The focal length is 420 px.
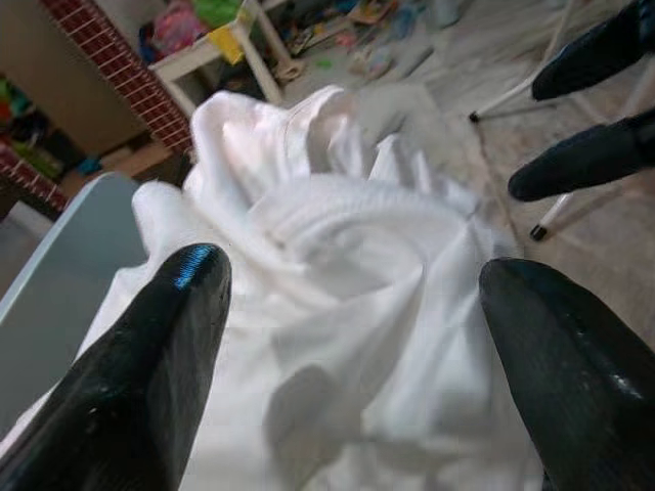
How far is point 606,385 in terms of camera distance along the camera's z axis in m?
0.060

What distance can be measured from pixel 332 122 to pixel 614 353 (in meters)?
0.219

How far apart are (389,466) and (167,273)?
0.320 ft

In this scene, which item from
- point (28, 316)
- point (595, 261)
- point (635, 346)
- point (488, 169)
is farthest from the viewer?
point (488, 169)

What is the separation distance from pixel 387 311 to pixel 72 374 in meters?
0.093

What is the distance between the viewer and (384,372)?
13.3cm

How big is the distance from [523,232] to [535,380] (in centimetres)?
93.4

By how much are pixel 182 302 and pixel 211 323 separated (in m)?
0.016

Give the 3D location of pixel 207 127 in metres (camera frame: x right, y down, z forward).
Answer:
(-0.081, -0.077, 0.272)

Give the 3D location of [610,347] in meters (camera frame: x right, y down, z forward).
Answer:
(0.043, 0.016, 0.063)

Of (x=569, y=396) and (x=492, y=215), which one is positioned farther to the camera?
(x=492, y=215)

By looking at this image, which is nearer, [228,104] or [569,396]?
[569,396]

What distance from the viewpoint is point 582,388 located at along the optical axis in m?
0.064

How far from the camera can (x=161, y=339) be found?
64 millimetres

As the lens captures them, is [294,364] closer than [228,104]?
Yes

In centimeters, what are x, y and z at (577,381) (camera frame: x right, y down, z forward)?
(3.9, 2.2, 6.5)

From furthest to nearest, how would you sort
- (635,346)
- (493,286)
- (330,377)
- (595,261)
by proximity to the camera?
(595,261)
(330,377)
(493,286)
(635,346)

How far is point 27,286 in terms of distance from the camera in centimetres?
36.4

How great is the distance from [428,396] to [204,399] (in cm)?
7.4

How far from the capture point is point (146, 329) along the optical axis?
0.215ft

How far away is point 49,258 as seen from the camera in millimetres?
390

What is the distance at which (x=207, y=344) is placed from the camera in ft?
0.280

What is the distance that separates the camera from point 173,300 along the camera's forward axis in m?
0.073
